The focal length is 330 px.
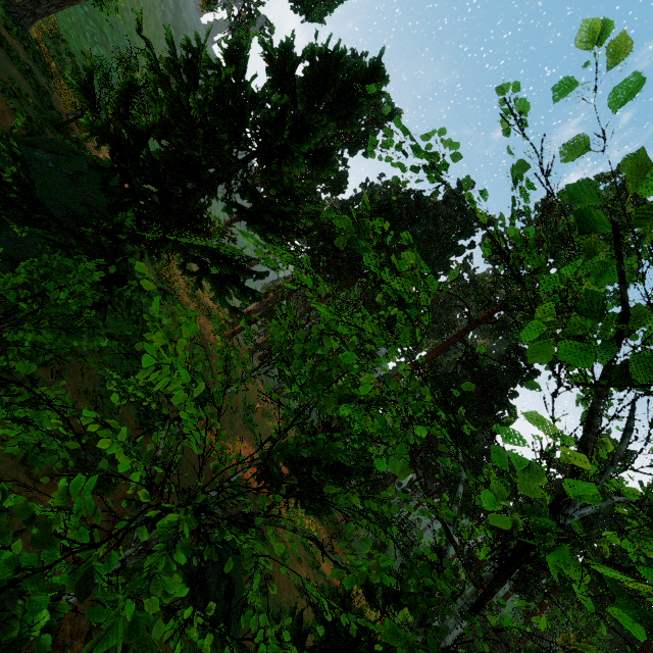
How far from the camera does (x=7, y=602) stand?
139 centimetres

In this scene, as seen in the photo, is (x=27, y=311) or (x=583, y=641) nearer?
(x=27, y=311)

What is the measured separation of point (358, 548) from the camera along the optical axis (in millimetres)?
37688

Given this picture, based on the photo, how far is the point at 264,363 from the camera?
16453 millimetres

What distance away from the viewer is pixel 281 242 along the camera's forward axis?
10852mm

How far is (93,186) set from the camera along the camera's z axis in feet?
42.8

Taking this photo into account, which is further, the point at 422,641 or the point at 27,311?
the point at 422,641

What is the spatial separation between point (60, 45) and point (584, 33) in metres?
35.9

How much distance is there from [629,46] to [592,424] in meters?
3.38

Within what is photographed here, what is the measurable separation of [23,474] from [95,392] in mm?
4234

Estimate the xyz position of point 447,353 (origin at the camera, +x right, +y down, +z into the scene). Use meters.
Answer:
(29.02, 6.49, 78.38)

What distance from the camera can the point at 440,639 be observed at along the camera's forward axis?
450 centimetres

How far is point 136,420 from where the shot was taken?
42.9 ft

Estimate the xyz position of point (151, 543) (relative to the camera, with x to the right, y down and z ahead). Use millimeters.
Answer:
(-2311, 2864, 4312)

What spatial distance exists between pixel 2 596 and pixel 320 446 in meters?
4.06

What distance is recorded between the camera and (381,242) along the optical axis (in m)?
32.8

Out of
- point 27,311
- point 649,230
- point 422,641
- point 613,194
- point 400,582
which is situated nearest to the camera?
point 649,230

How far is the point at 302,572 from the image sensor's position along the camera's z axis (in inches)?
767

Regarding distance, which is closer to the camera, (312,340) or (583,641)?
(312,340)

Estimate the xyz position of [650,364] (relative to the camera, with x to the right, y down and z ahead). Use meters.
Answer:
(2.62, 0.31, 2.64)

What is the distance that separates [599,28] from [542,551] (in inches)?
191

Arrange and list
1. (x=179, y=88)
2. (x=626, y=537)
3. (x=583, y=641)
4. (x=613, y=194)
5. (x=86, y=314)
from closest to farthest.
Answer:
(x=86, y=314) < (x=179, y=88) < (x=583, y=641) < (x=613, y=194) < (x=626, y=537)

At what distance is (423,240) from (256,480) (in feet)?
129
